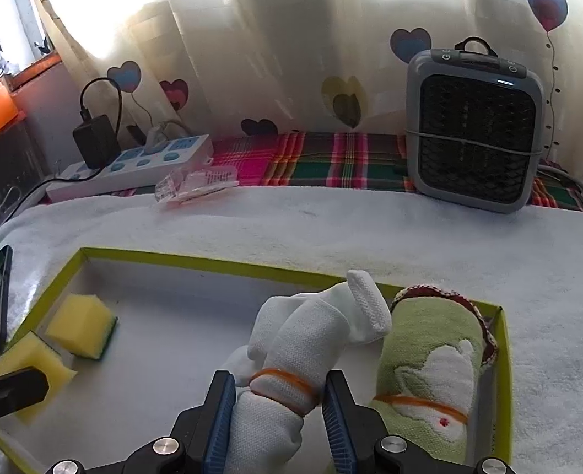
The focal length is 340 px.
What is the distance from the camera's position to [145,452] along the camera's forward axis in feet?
0.213

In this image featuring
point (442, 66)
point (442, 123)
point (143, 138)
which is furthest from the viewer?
point (143, 138)

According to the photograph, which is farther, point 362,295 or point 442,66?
point 442,66

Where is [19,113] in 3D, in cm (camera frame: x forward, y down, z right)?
(43.2, -25.0, -47.3)

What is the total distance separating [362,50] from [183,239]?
275 mm

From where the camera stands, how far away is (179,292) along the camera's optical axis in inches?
7.99

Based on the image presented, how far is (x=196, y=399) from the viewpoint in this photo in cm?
15.4

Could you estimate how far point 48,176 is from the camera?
1.739ft

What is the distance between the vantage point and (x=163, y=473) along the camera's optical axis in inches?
2.40

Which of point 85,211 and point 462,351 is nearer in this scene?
point 462,351

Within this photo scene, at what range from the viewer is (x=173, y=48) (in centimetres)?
37.8

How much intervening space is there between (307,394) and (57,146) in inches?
24.76

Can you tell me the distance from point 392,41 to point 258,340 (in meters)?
0.332

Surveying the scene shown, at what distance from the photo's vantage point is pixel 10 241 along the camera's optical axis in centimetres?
31.8

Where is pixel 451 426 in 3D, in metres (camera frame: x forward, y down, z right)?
(0.093, 0.062, 0.056)

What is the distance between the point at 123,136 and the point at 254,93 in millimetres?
208

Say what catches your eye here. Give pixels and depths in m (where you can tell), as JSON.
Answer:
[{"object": "tray", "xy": [222, 263], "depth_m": 0.186}, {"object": "orange rubber band", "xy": [293, 378]}, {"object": "rolled green towel", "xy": [429, 378], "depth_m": 0.109}, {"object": "small grey heater", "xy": [473, 130], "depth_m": 0.229}]

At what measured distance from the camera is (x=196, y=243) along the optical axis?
253 millimetres
